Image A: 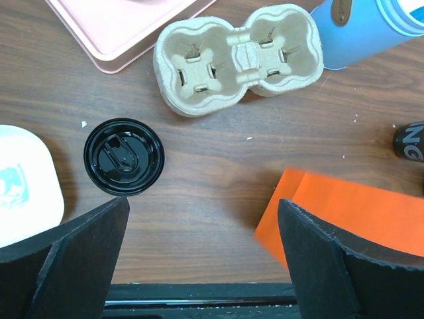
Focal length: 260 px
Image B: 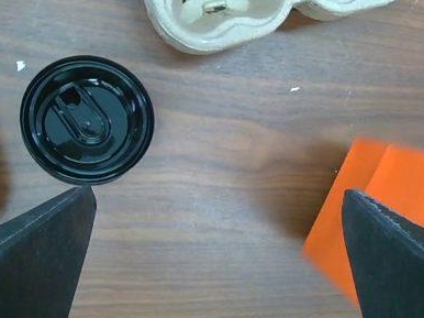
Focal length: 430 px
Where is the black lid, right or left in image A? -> left
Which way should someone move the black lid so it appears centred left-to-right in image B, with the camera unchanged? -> right
